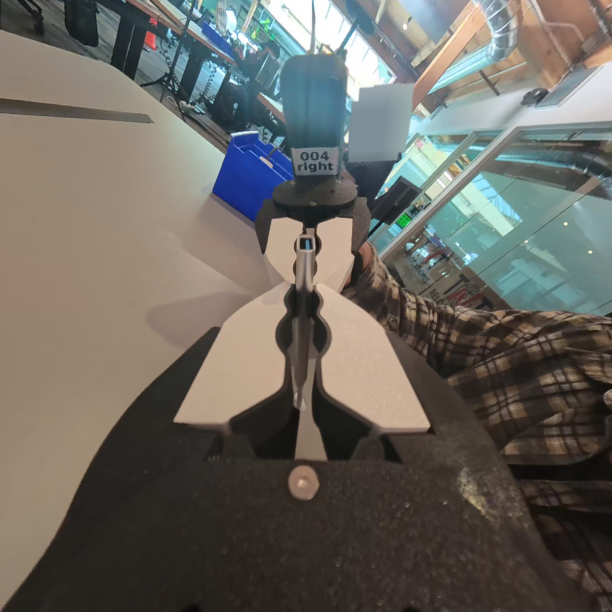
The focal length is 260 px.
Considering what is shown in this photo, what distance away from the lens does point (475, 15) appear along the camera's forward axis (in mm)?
2761

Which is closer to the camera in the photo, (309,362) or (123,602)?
(123,602)

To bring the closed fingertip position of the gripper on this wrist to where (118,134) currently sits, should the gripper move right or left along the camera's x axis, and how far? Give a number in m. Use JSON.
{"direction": "left", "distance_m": 0.289}

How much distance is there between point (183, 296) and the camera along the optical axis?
10.49 inches

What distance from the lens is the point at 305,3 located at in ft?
14.815

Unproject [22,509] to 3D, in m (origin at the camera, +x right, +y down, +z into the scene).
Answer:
(-0.133, 0.096, 0.121)

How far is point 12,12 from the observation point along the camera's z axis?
6.679ft

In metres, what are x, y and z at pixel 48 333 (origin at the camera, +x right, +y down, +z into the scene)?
(-0.173, 0.019, 0.172)

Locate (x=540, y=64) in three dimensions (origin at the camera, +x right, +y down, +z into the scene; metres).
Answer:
(2.687, -2.772, 2.943)

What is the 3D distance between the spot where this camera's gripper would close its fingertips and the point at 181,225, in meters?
0.281

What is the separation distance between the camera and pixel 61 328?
17.9cm

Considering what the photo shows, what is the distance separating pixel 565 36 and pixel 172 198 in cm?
475.0

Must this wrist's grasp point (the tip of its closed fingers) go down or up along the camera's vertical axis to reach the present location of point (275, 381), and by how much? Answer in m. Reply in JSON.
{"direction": "down", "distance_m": 0.032}

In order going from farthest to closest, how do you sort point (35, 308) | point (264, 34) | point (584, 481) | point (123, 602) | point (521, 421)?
point (264, 34), point (521, 421), point (584, 481), point (35, 308), point (123, 602)

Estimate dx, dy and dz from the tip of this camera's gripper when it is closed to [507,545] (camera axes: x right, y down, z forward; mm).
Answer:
(34, 50, -101)

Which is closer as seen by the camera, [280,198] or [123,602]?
[123,602]

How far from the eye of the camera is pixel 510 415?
315mm

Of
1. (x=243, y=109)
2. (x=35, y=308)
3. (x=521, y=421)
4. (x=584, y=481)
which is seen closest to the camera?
(x=35, y=308)

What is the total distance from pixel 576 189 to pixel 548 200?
259 mm

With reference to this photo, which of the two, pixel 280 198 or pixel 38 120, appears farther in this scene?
pixel 38 120

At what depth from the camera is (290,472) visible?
5.1 cm

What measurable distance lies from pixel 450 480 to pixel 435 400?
0.067 feet

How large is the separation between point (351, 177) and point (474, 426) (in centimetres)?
177.9

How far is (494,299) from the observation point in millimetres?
2513

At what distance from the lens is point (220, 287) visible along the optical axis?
31.2 centimetres

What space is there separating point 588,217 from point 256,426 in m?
3.632

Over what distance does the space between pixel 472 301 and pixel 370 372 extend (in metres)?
3.106
